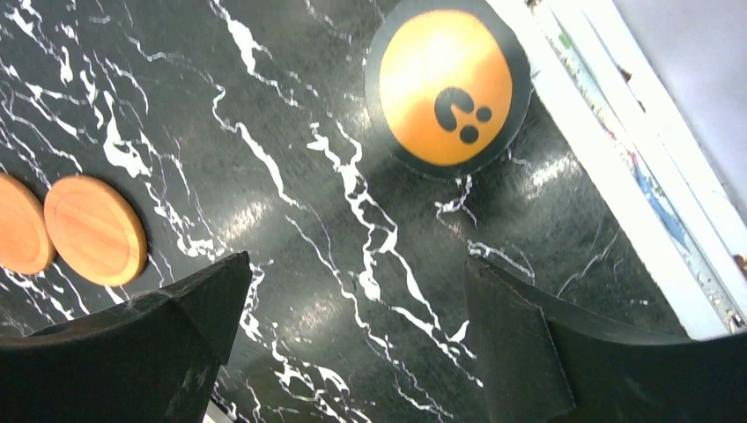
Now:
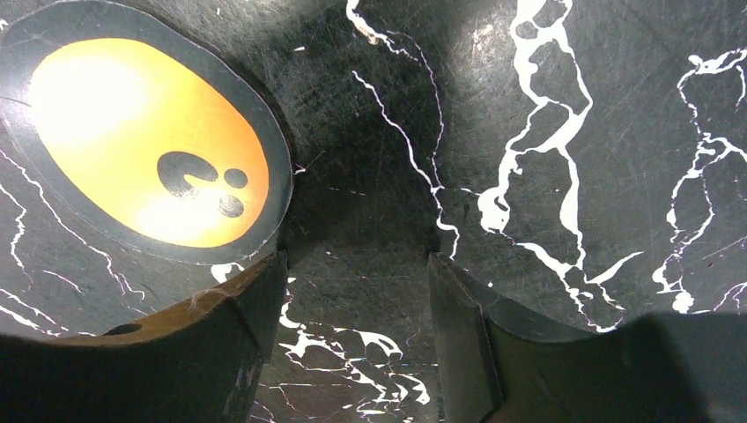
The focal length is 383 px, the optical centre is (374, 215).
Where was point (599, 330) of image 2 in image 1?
[479, 383]
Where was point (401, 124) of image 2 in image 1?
[310, 239]
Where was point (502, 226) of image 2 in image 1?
[378, 296]
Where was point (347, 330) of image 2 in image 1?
[311, 365]
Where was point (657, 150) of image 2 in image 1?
[446, 251]
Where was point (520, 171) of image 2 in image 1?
[375, 263]
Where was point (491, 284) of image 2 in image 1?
[386, 336]
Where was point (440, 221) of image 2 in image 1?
[343, 291]
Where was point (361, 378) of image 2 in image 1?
[328, 410]
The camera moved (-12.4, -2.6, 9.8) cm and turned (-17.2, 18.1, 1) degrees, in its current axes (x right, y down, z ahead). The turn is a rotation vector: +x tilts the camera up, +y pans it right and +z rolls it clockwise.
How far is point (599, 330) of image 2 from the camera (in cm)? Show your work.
Match in image 1: (479, 383)
Lens distortion: small
Without the rotation = (479, 383) rotated by (17.2, -18.1, -1) degrees = (353, 254)
Disparity in x = 353 - 599 = -246 px
Pixels from centre = 353 - 374 = -21 px
Depth = (focal length * move right - pixels from centre * move ahead) / disparity = (383 * (-12.4) - (-21) * 9.8) / (-246) = (-4749.2 - (-205.8)) / (-246) = -4543.4 / (-246) = 18.5 cm
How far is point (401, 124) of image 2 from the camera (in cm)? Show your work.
Match in image 1: (310, 239)
Lens distortion: small
Without the rotation = (310, 239) rotated by (17.2, -18.1, -1) degrees = (168, 120)
Disparity in x = 168 - 401 = -233 px
Pixels from centre = 168 - 374 = -206 px
Depth = (focal length * move right - pixels from centre * move ahead) / disparity = (383 * (-12.4) - (-206) * 9.8) / (-233) = (-4749.2 - (-2018.8)) / (-233) = -2730.4 / (-233) = 11.7 cm
